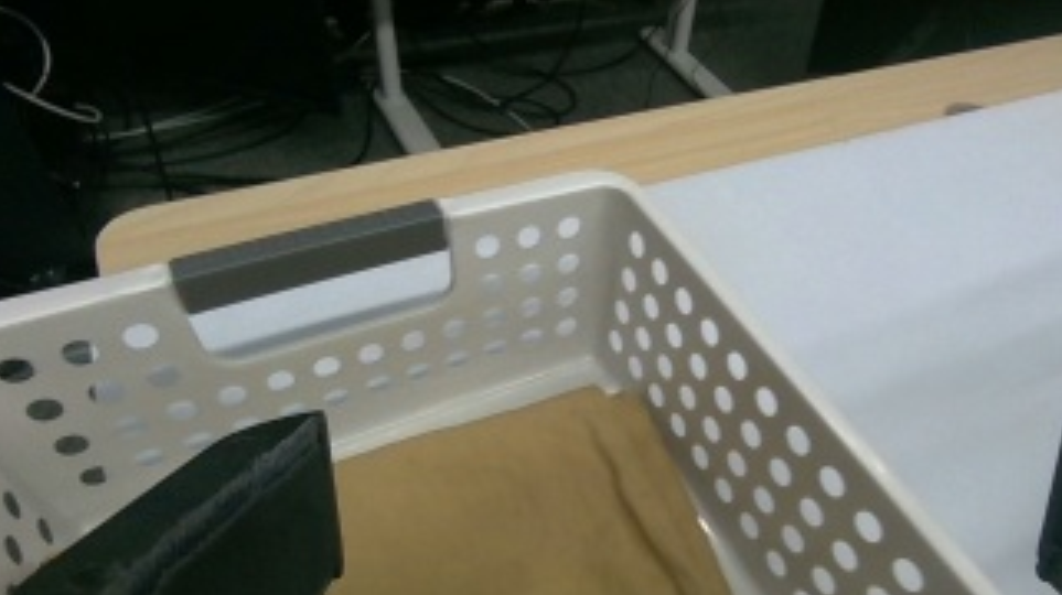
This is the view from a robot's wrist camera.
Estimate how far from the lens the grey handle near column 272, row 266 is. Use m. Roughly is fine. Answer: 0.21
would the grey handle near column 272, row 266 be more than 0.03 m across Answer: no
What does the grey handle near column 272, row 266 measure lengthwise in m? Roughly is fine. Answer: 0.08
